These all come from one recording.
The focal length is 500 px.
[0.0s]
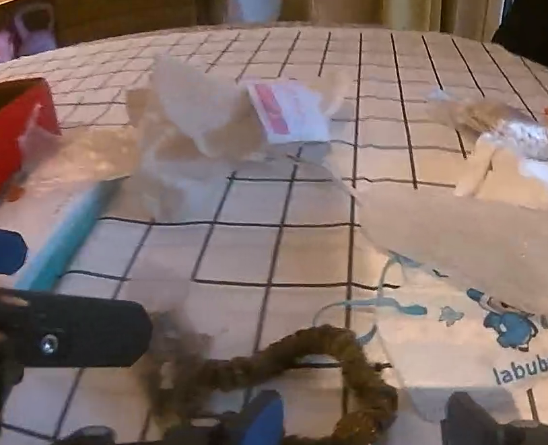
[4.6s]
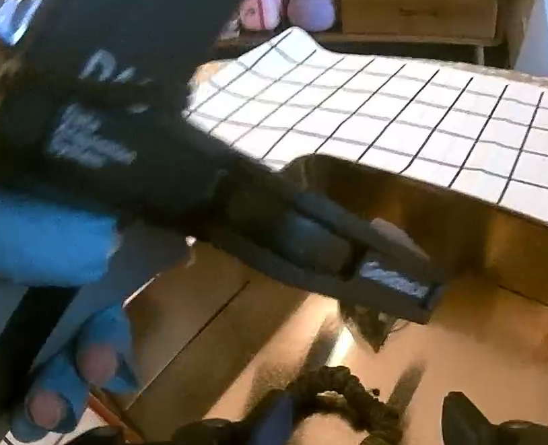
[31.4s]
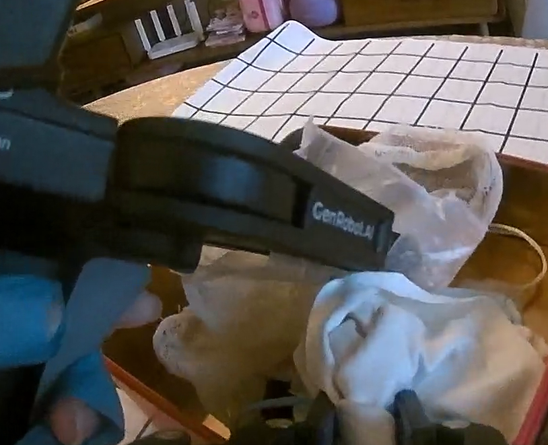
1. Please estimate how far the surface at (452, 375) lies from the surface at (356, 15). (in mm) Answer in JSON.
{"value_mm": 1535}
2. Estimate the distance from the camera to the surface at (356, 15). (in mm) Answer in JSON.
{"value_mm": 1481}
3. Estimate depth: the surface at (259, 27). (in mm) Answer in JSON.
{"value_mm": 1587}
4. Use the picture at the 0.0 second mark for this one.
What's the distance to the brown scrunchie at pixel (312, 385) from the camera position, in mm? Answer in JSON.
{"value_mm": 182}
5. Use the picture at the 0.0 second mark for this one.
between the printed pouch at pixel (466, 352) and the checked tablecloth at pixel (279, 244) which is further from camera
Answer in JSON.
{"value": "checked tablecloth"}
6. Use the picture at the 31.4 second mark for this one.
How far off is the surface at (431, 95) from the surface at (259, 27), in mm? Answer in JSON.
{"value_mm": 1295}
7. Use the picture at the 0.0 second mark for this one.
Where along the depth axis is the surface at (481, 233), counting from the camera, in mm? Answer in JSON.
{"value_mm": 229}
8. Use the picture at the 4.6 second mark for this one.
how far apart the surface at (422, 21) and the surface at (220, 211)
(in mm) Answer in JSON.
{"value_mm": 1480}
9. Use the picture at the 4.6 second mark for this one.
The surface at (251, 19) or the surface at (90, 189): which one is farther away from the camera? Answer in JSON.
{"value": "surface at (251, 19)"}
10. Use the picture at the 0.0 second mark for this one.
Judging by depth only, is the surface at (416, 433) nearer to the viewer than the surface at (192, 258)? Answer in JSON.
{"value": true}
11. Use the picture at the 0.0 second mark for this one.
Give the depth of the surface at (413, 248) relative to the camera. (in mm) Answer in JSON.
{"value_mm": 233}
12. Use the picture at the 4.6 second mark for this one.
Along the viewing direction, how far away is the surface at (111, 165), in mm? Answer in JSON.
{"value_mm": 102}
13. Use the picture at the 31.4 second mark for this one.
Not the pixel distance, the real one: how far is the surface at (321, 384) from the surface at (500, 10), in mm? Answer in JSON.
{"value_mm": 1569}
